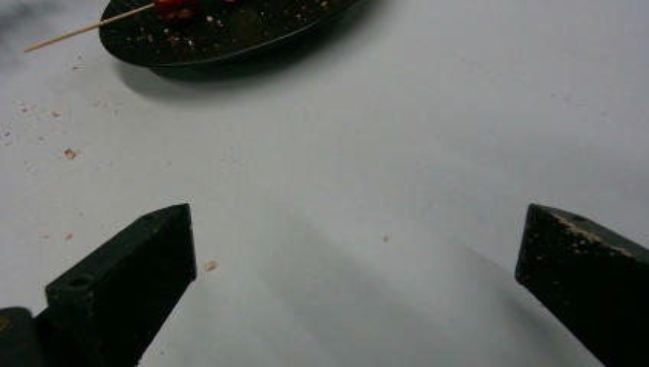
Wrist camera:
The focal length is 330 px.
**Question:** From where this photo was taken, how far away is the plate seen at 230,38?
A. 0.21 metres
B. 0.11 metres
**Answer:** A. 0.21 metres

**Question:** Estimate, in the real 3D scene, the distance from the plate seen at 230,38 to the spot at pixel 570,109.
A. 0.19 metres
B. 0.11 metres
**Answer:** A. 0.19 metres

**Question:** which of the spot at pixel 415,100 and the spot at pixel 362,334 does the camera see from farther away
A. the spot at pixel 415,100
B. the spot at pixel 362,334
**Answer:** A. the spot at pixel 415,100

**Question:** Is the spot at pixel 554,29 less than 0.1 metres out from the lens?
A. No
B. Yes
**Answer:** A. No

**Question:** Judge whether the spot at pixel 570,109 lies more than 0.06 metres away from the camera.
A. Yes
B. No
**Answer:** A. Yes

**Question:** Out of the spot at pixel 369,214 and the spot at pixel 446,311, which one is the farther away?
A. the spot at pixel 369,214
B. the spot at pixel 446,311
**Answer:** A. the spot at pixel 369,214

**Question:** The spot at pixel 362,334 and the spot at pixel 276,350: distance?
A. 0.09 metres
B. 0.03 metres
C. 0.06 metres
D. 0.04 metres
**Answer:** B. 0.03 metres

